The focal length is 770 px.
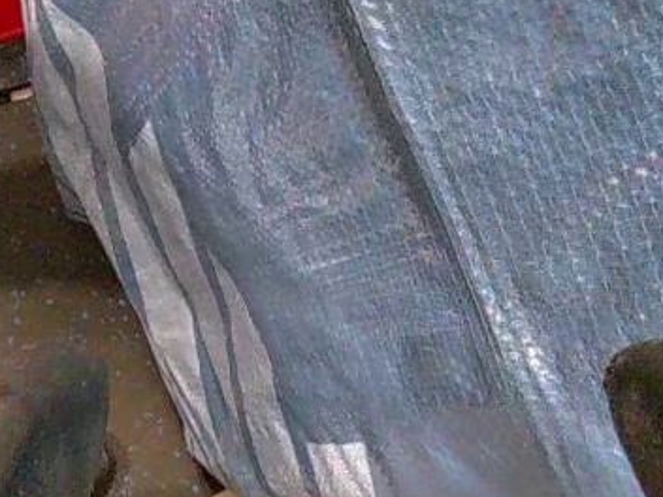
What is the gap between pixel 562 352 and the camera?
155 mm

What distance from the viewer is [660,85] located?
0.126 meters

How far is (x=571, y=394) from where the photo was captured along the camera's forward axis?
15.7cm

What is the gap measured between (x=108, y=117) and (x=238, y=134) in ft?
0.336

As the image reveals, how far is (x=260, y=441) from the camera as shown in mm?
308

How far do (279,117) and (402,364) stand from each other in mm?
70

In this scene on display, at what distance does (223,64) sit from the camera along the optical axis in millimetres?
210

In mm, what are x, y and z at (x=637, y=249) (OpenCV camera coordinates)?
(52, 1, 137)

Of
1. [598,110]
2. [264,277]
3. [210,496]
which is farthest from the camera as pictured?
[210,496]

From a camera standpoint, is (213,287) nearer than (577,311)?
No

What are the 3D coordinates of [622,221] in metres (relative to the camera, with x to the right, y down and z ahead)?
(0.049, -0.004, 0.137)

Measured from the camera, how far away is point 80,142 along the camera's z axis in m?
0.343

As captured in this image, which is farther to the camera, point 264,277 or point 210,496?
point 210,496

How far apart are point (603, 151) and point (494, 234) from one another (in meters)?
0.028

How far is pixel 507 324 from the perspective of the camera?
0.161 metres

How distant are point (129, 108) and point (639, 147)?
19.0 cm

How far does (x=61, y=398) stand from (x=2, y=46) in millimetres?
615

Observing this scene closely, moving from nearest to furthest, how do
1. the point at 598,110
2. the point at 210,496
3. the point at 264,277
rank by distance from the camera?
the point at 598,110
the point at 264,277
the point at 210,496

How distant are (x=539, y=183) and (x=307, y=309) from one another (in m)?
0.093

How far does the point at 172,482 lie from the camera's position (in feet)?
1.994

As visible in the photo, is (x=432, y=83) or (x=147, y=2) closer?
(x=432, y=83)

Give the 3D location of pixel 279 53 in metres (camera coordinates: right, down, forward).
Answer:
(-0.013, -0.047, 0.190)

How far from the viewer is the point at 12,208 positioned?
0.603 meters
